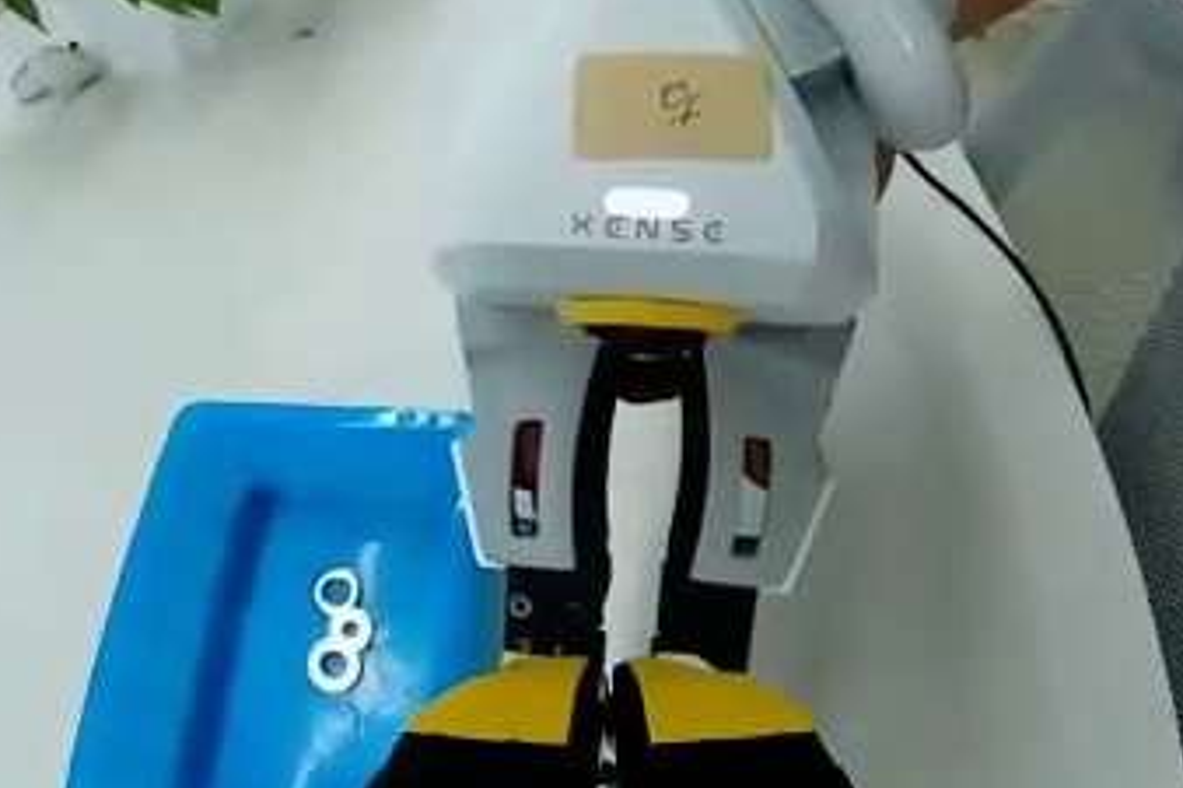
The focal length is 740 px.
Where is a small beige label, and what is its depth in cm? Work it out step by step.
Location: (638, 103)
Edges: (575, 106), (771, 106)
Size in pixels = 771 − 575 = 196 px
True size ≈ 2.6 cm
Distance = focal length × true size / size in pixels = 740 × 2.6 / 196 = 9.8 cm
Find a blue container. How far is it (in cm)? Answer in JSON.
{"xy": [302, 593], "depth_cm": 24.7}
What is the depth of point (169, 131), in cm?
47.6
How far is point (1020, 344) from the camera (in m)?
0.316
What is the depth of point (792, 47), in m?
0.097
